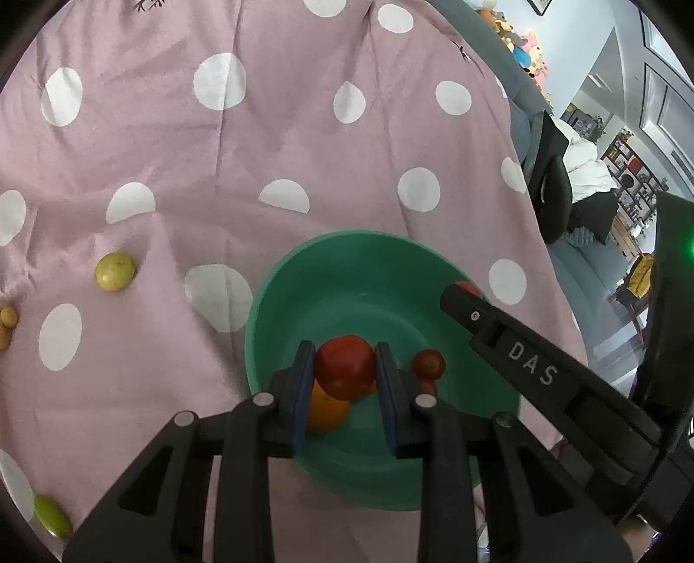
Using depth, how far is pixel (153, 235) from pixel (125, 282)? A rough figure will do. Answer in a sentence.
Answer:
The actual distance between pixel (153, 235) and pixel (125, 282) is close to 5 cm.
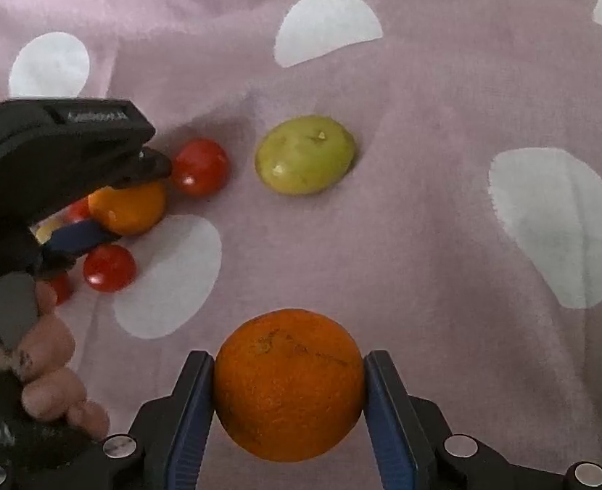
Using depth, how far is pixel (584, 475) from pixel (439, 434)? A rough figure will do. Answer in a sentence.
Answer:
The actual distance between pixel (584, 475) and pixel (439, 434) is close to 3 cm.
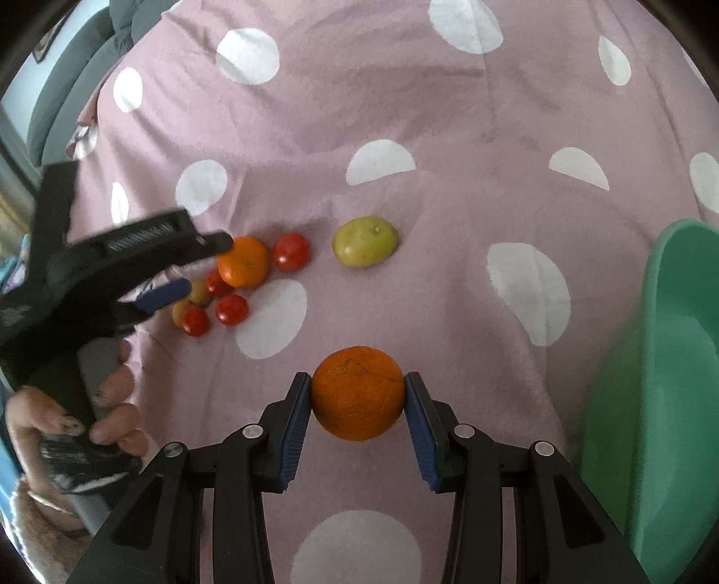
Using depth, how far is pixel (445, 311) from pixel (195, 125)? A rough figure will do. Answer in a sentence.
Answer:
The actual distance between pixel (445, 311) and pixel (195, 125) is close to 32 cm.
